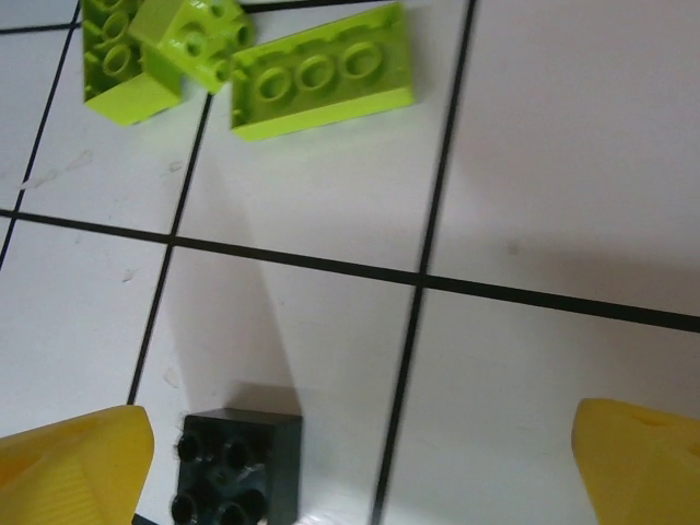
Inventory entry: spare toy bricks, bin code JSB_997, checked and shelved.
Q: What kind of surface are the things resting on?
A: They are on a white surface marked with a grid of black lines, like tiles.
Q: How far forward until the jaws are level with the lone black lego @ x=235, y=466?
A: 0.013 metres.
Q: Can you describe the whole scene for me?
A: Some lime green toy bricks are grouped near the top left of a white surface with black grid lines, and a black brick sits by itself near the bottom. Two yellow gripper fingers reach in from the lower left and lower right edges.
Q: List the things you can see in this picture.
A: Lime green toy bricks, a black toy brick, yellow gripper fingers
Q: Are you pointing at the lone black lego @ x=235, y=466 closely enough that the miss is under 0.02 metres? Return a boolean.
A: False
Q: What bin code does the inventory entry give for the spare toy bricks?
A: The bin code is JSB_997.
